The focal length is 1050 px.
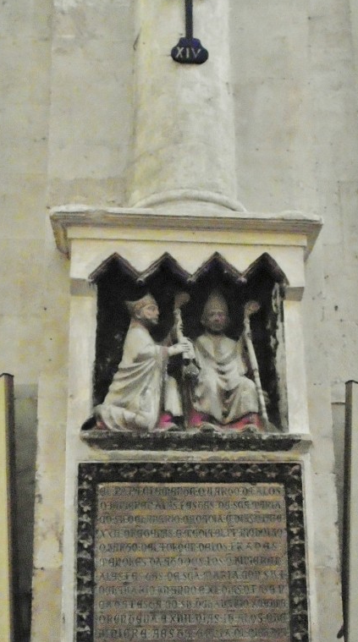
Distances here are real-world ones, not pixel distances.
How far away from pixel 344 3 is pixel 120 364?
3.72 m

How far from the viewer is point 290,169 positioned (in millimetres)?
6751

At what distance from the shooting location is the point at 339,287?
682cm

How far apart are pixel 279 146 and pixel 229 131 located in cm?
43

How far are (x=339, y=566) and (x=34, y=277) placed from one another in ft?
8.50

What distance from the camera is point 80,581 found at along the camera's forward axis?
502 cm

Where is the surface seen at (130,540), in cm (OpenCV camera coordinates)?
(-23, 106, 510)

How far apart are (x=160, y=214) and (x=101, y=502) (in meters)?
1.54

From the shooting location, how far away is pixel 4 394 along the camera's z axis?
6.03 metres

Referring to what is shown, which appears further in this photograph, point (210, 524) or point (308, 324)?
point (308, 324)

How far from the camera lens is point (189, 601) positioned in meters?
5.04

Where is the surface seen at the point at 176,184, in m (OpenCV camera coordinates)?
(-0.01, -0.80, 6.15)

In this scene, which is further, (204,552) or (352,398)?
(352,398)

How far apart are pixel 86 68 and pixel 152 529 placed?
3.23m

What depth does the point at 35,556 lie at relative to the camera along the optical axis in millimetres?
5665

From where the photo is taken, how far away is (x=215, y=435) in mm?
5297

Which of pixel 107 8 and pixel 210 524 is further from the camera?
pixel 107 8

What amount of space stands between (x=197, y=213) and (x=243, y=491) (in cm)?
149

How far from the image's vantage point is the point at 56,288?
6.26 meters

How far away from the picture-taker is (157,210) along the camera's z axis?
18.5 ft

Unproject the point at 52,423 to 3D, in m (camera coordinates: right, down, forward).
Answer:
(-0.71, 0.57, 5.90)
